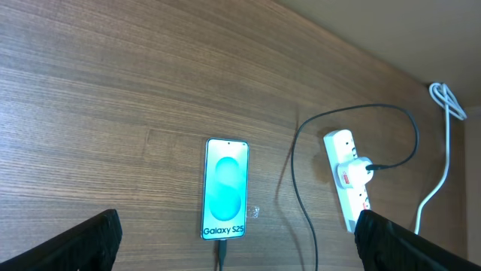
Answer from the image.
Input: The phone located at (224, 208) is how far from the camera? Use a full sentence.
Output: The distance between the lens and the phone located at (224, 208) is 36.1 cm.
